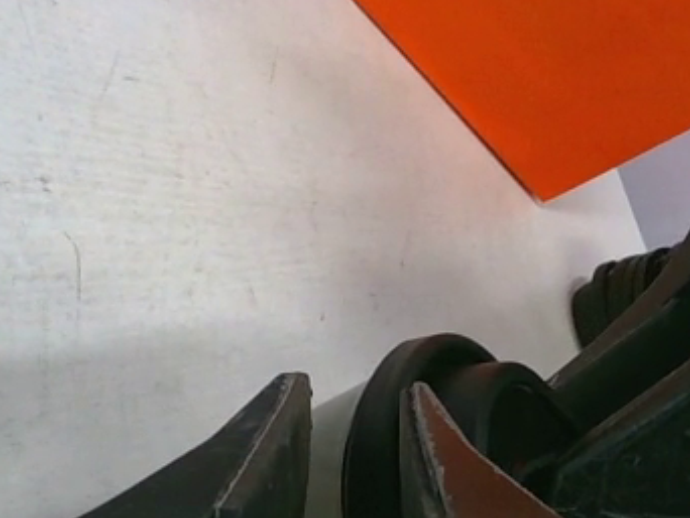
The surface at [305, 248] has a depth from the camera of 31.4cm.
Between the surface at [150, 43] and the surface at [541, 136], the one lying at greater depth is the surface at [541, 136].
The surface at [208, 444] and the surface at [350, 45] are 32.1cm apart.
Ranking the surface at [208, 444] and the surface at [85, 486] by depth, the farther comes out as the surface at [85, 486].
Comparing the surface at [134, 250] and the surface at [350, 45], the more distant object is the surface at [350, 45].
